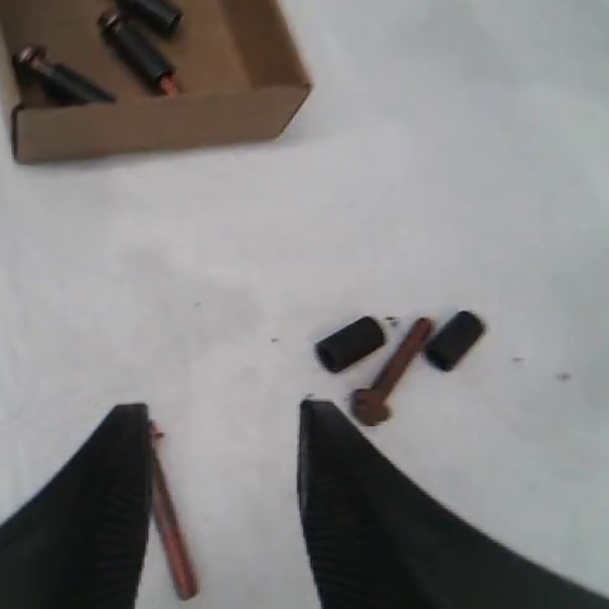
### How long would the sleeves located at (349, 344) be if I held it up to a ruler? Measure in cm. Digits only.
3.8

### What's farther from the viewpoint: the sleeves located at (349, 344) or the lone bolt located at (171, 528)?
sleeves

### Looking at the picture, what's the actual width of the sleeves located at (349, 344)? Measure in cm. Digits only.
1.8

